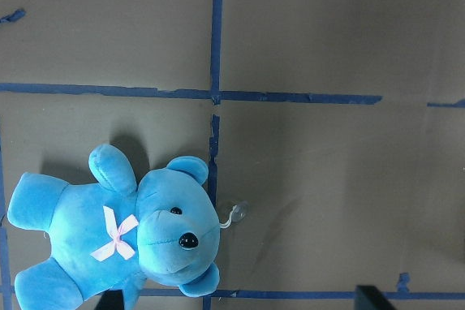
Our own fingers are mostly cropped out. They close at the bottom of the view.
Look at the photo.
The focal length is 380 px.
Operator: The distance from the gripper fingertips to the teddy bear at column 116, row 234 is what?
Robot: My estimate: 24.3 centimetres.
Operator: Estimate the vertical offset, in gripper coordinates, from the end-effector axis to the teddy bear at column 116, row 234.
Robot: It's 3.8 centimetres down in the gripper's frame.
